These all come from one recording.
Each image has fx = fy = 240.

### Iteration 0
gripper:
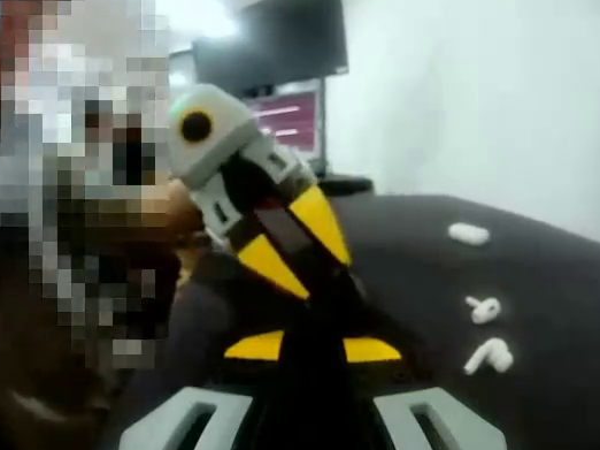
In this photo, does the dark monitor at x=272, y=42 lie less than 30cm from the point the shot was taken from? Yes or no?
No
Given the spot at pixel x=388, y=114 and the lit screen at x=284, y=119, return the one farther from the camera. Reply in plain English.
Of the spot at pixel x=388, y=114 and the lit screen at x=284, y=119, the more distant from the viewpoint is the spot at pixel x=388, y=114.
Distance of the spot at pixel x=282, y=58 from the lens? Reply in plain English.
Looking through the camera, the spot at pixel x=282, y=58 is about 67.3cm away.

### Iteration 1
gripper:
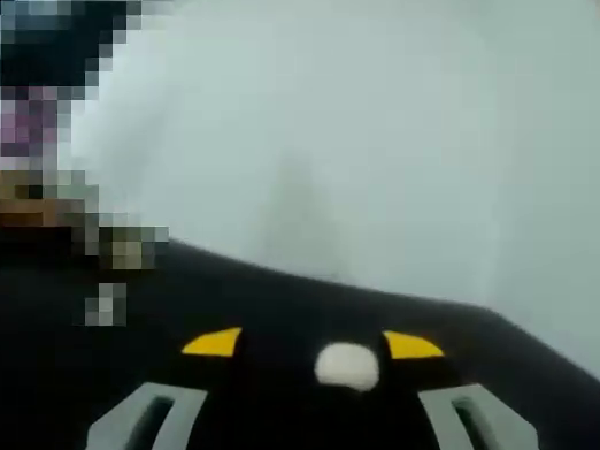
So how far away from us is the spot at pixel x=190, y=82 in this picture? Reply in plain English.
The spot at pixel x=190, y=82 appears at a camera distance of 74.1cm.
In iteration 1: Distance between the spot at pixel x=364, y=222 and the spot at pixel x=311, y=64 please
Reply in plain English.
Measured in 3D, the distance from the spot at pixel x=364, y=222 to the spot at pixel x=311, y=64 is 49.0cm.
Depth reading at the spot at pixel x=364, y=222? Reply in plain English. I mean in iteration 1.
The scene depth at the spot at pixel x=364, y=222 is 56.9cm.
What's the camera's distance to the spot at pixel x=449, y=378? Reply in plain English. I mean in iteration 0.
Relative to the camera, the spot at pixel x=449, y=378 sits at a depth of 9.0cm.
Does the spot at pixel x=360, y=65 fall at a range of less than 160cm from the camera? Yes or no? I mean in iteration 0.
Yes
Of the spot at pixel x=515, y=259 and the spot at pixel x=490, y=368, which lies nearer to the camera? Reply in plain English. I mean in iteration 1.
Between the spot at pixel x=515, y=259 and the spot at pixel x=490, y=368, the one closer to the camera is the spot at pixel x=490, y=368.
